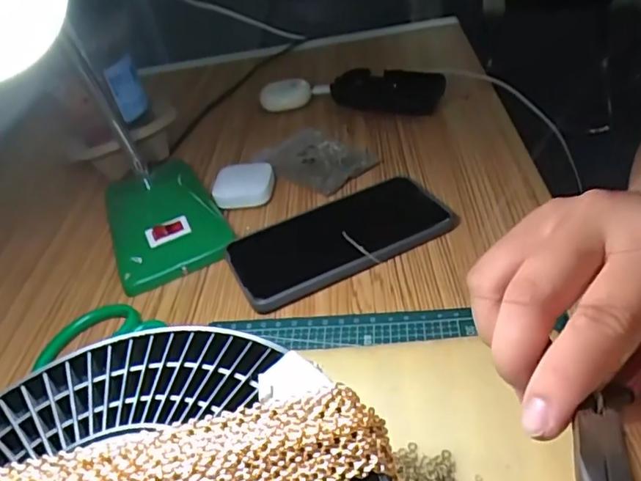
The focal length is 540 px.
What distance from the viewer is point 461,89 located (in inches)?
20.83

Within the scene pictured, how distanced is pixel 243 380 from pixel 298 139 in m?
0.388

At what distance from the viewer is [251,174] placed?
0.469m

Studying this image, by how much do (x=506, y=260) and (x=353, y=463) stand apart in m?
0.112

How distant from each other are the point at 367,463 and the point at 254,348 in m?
0.048

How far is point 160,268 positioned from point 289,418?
29.7cm

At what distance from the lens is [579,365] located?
0.159 meters

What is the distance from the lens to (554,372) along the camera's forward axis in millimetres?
161

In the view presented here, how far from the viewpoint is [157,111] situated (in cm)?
55.7

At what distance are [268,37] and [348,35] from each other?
22.1cm

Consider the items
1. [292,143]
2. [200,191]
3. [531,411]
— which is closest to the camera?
[531,411]

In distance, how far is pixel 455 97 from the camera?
0.524 metres

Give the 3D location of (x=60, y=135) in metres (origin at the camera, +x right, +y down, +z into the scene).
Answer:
(-0.251, -0.101, 0.520)

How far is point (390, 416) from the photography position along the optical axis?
10.17 inches

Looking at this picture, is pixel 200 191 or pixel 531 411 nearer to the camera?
pixel 531 411

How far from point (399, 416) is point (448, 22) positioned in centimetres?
69.8

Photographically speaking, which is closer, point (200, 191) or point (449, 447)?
point (449, 447)

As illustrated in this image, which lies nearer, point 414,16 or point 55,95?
point 55,95

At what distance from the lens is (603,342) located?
0.524ft

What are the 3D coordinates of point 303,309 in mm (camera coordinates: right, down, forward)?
(-11, 47, 372)

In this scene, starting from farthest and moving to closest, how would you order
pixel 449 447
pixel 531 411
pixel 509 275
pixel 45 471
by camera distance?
pixel 449 447, pixel 509 275, pixel 531 411, pixel 45 471

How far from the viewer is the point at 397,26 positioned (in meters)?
0.723

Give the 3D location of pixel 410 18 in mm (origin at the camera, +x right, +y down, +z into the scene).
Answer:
(119, -295, 717)
